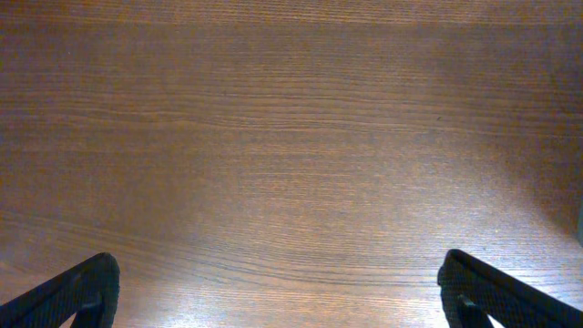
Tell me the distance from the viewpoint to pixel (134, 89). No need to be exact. 31 centimetres
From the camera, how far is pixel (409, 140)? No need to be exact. 30 centimetres
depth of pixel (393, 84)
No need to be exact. 29 centimetres
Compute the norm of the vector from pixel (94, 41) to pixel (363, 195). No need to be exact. 32 centimetres
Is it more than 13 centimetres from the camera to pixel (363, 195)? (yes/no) yes
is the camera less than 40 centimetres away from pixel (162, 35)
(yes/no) yes
